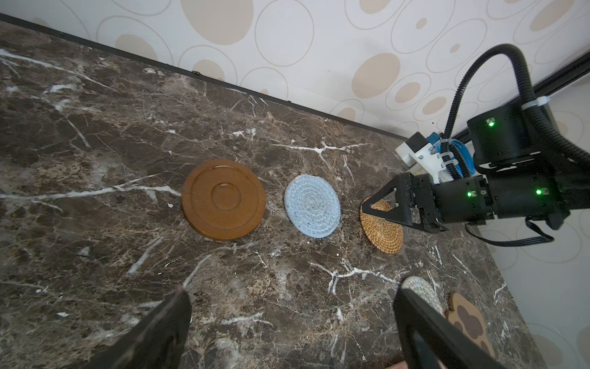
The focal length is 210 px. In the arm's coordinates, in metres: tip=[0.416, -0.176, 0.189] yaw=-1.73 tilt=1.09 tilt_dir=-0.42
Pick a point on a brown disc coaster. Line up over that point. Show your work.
Brown disc coaster: at (224, 199)
Going straight down, the gripper lands at: (221, 314)
Offset right in the picture ≈ -0.020 m
Offset up in the picture ≈ 0.124 m
Picture right, in the arm's axes = (cos(yaw), sin(yaw)) = (cos(-1.73), sin(-1.73)) = (-0.159, -0.987)
Picture up, in the arm's axes = (-sin(yaw), cos(yaw)) = (0.987, -0.159)
Move = offset right × picture right + offset up × picture up = -0.020 × (-0.159, -0.987) + 0.124 × (0.987, -0.159) = (0.126, 0.000) m
Goal = tip + move = (0.416, -0.176) + (0.126, 0.000) = (0.542, -0.176) m
Distance to move = √(0.126² + 0.000²) = 0.126 m
Lined up to begin with (within 0.02 m)? 0.126 ≥ 0.02, so no
